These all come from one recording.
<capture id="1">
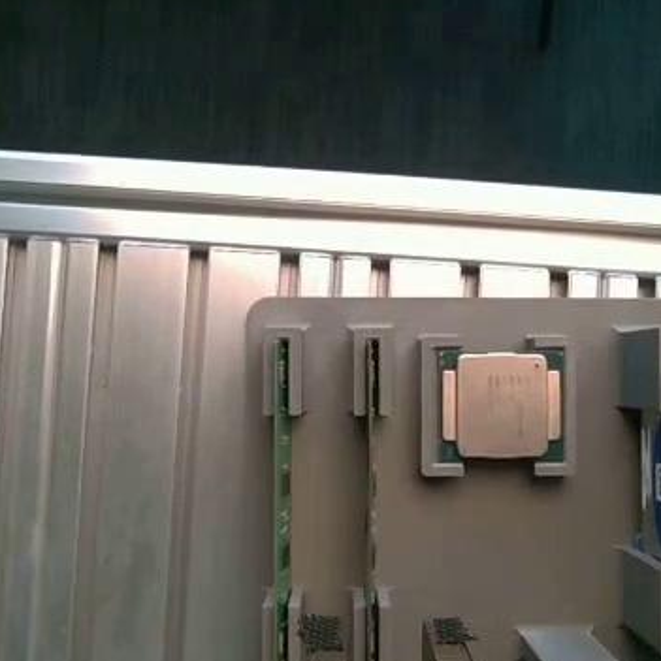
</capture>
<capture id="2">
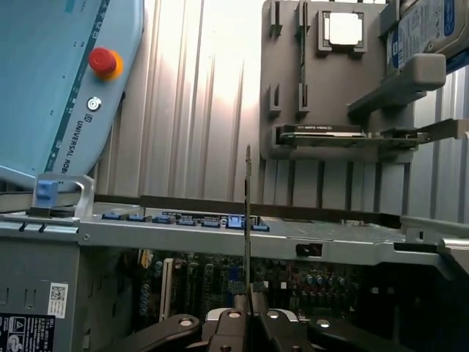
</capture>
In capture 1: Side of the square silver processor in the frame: right.
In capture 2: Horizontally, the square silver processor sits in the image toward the right.
